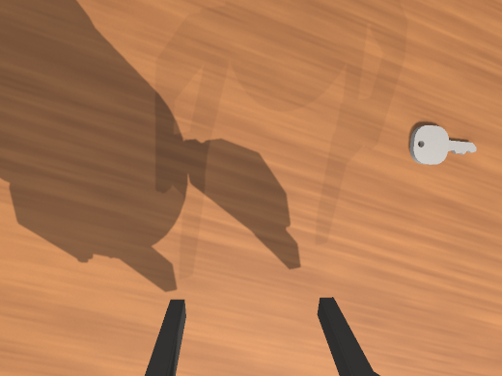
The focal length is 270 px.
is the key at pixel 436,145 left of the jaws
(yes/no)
No.
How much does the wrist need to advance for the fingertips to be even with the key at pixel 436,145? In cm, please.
5.3 cm.
